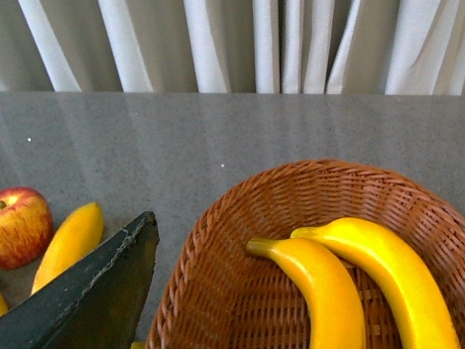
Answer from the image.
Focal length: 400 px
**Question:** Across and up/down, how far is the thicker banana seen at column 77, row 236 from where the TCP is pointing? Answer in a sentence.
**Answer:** Along its own axes, the gripper should go toward the thicker banana seen at column 77, row 236 by 8.0 inches left and 7.6 inches down.

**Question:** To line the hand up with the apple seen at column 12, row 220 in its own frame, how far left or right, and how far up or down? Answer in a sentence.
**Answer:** To line the gripper up with the apple seen at column 12, row 220 in its own frame, it should move 10.3 inches left and 6.9 inches down.

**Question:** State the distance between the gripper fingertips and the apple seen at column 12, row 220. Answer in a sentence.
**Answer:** The Euclidean distance from the gripper fingertips to the apple seen at column 12, row 220 is 14.6 inches.

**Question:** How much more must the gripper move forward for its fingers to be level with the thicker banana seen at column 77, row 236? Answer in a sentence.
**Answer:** Looking down the gripper's axis, the fingertips are behind the thicker banana seen at column 77, row 236 by 7.5 inches.

